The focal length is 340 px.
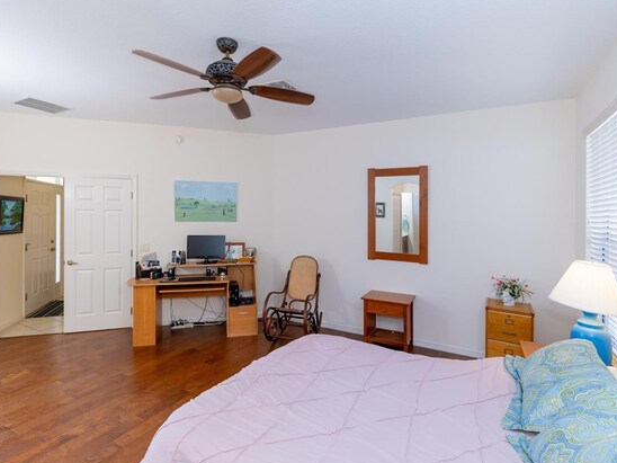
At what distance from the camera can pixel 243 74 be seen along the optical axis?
7.18ft

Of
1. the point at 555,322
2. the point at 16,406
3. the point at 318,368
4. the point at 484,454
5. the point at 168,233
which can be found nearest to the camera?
the point at 484,454

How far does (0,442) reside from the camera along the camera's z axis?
2.23 meters

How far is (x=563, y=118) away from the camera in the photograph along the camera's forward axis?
3.30 m

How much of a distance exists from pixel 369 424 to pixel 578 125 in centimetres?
336

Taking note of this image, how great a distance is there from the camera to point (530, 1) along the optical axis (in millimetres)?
1851

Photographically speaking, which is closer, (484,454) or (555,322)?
(484,454)

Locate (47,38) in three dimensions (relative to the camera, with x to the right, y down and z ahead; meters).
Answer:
(-1.78, -1.32, 2.32)

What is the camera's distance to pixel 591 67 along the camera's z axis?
8.57ft

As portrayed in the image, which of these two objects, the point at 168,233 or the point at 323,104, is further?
the point at 168,233

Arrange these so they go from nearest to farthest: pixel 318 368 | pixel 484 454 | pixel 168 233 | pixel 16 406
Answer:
1. pixel 484 454
2. pixel 318 368
3. pixel 16 406
4. pixel 168 233

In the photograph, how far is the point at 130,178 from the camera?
4.48 metres

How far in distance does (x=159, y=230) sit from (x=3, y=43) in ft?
8.45

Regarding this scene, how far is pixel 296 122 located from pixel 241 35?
6.78 ft

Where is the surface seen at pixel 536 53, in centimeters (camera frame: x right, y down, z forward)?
(162, -126, 243)

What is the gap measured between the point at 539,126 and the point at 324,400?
11.1 feet

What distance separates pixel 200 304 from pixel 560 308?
425cm

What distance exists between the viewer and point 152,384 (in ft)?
9.93

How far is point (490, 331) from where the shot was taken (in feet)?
10.5

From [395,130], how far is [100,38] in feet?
9.99

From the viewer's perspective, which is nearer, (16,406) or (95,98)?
(16,406)

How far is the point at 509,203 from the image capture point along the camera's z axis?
3.55 m

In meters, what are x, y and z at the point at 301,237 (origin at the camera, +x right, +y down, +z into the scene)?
(-0.11, 0.08, 4.82)
